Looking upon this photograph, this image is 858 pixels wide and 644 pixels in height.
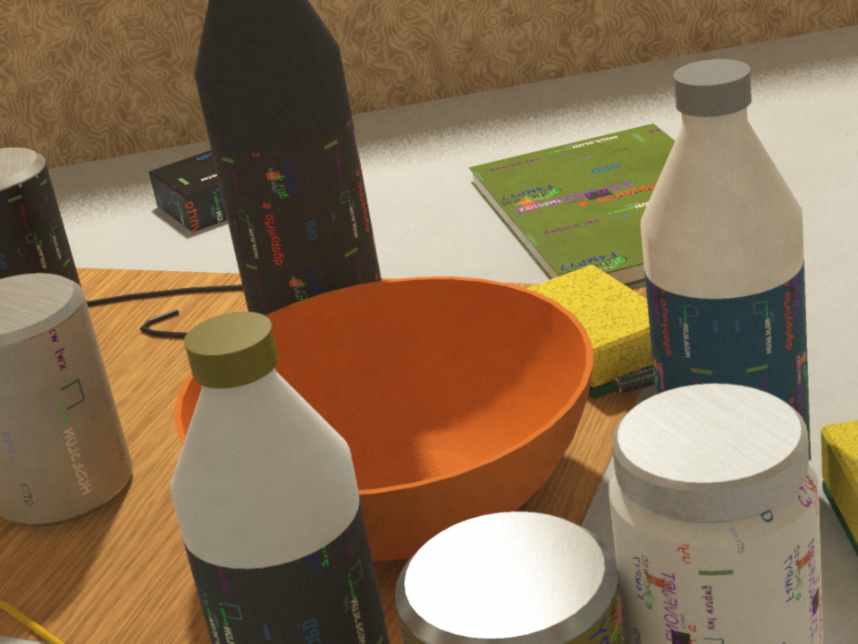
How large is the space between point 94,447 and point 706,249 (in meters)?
0.330

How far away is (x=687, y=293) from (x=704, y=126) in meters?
0.068

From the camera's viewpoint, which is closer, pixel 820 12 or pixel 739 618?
pixel 739 618

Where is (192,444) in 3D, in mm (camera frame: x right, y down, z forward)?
(-81, 42, 517)

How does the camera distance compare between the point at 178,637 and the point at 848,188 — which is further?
the point at 848,188

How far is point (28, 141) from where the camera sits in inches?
47.87

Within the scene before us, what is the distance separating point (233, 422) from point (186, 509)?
1.45 inches

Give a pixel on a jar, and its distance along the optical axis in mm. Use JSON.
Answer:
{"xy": [716, 520], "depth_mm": 454}

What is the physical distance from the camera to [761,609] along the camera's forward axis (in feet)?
1.536

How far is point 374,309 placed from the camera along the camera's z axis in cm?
78.6

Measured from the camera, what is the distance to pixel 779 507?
461 mm

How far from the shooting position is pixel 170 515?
2.465 feet

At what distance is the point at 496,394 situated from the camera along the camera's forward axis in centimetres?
76.3

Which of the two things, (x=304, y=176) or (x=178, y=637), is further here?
(x=304, y=176)

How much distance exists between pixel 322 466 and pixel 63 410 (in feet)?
0.845

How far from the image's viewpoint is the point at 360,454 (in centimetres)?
76.5

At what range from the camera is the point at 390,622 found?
25.68 inches

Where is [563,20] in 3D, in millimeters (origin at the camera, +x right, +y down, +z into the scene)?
(109, -245, 1219)
